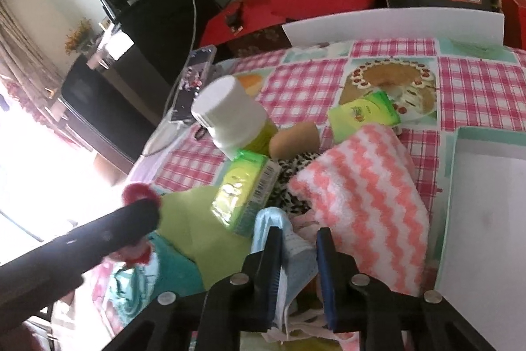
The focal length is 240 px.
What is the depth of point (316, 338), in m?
0.145
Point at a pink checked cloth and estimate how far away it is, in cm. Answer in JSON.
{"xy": [360, 191], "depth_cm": 14.9}
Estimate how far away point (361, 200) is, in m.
0.143
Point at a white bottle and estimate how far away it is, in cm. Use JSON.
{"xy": [236, 122], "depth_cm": 19.6}
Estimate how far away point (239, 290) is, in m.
0.075
